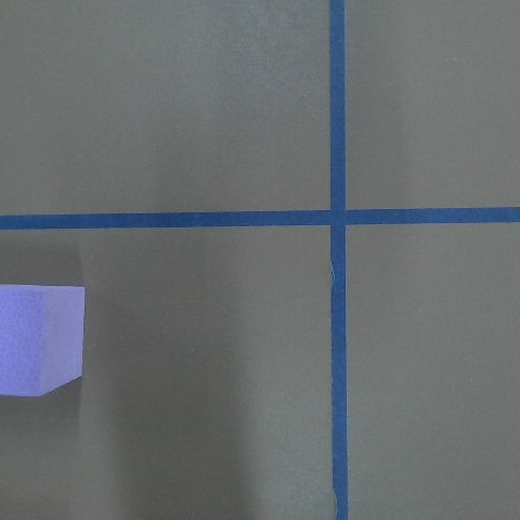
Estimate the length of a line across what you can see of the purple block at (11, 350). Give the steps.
True size ≈ 6.3 cm
Edges: (10, 395), (13, 285)
Apparent size = √((13 − 10)² + (395 − 285)²) = 110 px
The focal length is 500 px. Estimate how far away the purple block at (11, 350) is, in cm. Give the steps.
Distance from the camera = focal length × true size / apparent size = 500 × 6.3 / 110 = 28.6 cm
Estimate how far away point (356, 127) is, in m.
0.335
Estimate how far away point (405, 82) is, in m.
0.333
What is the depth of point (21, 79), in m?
0.347
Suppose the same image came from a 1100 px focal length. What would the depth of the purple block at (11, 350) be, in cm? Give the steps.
Distance from the camera = focal length × true size / apparent size = 1100 × 6.3 / 110 = 63.0 cm
